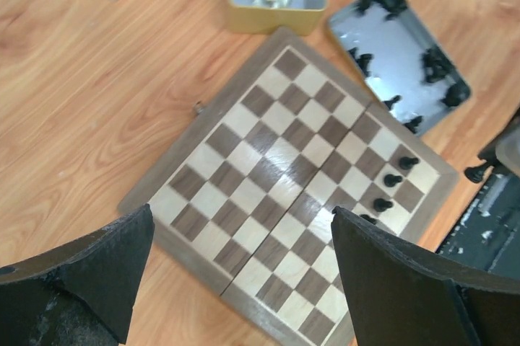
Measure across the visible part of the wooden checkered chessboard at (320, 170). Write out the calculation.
Actual size: about 28.8 cm
Opposite edges: (216, 293), (378, 104)
Apparent size = sqrt((378 - 216)^2 + (293 - 104)^2) = 249 px
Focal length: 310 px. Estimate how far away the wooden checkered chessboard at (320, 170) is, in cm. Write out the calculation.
Distance from the camera = focal length * actual size / apparent size = 310 * 28.8 / 249 = 35.9 cm
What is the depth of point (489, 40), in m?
0.441
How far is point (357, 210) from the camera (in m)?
0.357
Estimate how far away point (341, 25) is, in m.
0.412
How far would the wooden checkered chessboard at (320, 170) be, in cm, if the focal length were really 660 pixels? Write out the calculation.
Distance from the camera = focal length * actual size / apparent size = 660 * 28.8 / 249 = 76.3 cm
